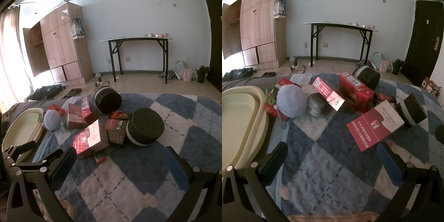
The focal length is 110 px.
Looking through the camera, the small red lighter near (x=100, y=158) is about 0.24 m away.
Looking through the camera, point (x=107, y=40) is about 1.53 m away.
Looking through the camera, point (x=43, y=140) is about 0.38 m away.
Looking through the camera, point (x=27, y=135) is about 0.39 m away.
